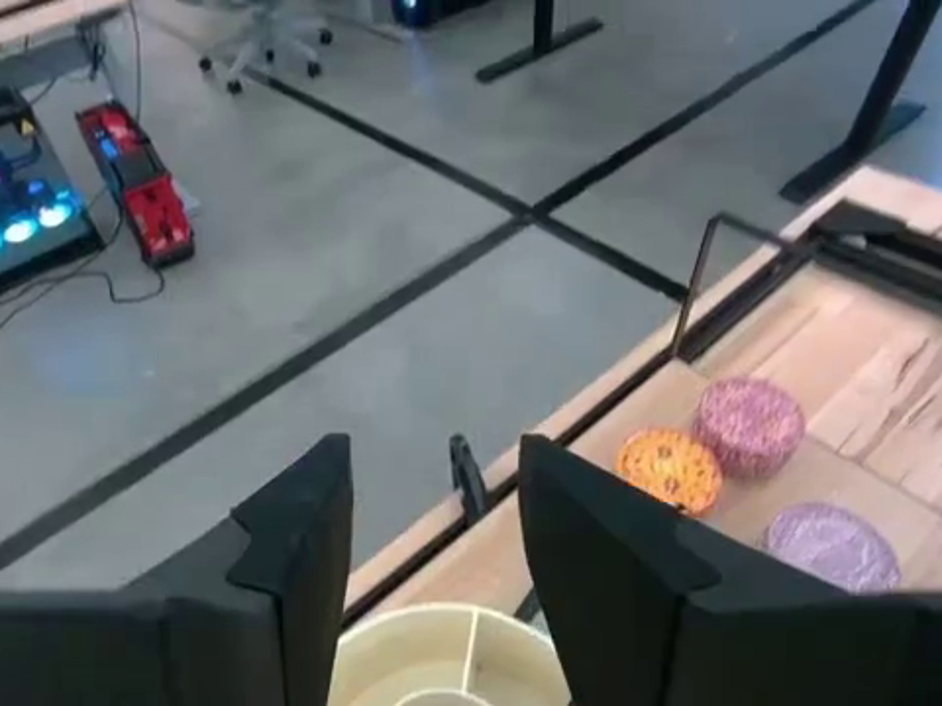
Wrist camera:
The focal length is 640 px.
Q1. my fingertips and the orange patterned disc seen at [666, 463], less than 86 centimeters apart? (Y/N)
A1. Y.

